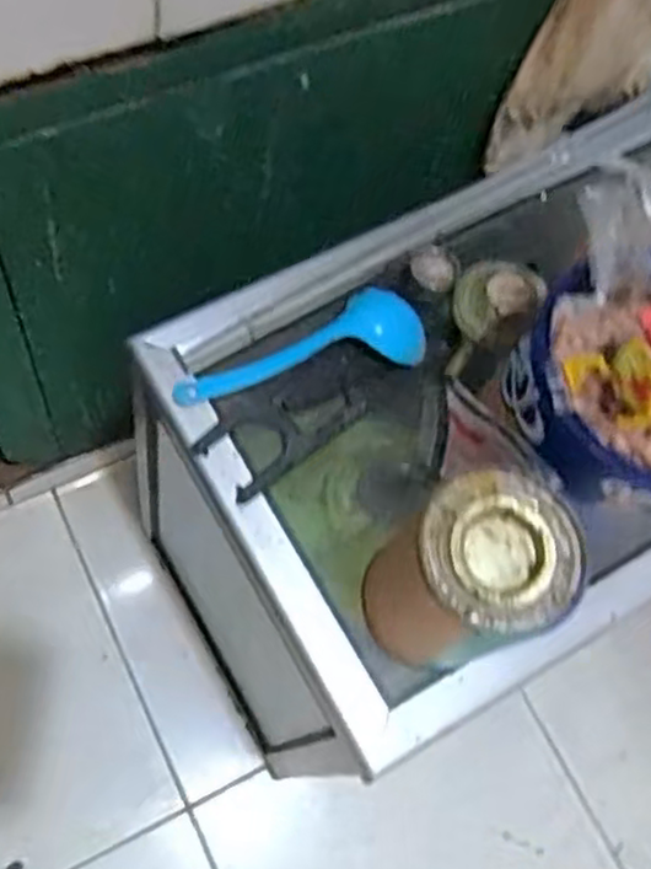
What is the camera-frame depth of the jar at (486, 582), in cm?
50.8
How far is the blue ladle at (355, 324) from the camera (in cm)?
62.8
